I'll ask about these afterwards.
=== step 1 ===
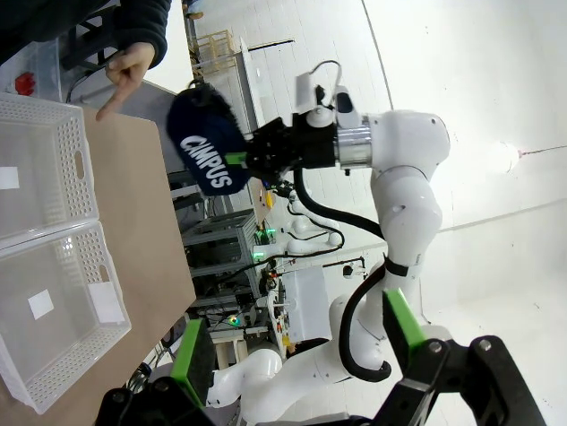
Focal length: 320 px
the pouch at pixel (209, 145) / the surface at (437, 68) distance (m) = 3.83
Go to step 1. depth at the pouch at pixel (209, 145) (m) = 0.48
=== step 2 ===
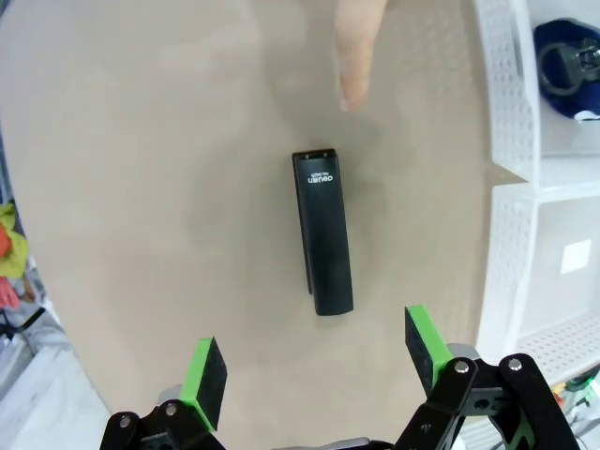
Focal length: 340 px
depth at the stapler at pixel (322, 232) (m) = 0.22
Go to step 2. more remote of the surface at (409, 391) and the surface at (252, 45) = surface at (409, 391)
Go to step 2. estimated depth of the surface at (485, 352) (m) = 0.30
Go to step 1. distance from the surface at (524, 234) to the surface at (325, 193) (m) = 2.73
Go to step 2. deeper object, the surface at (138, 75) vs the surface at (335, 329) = surface at (335, 329)
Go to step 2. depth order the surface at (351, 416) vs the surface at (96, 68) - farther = surface at (351, 416)
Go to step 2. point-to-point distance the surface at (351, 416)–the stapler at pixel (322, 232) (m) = 0.25
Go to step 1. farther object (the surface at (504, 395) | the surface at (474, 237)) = surface at (474, 237)
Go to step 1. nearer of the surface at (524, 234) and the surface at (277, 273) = surface at (277, 273)
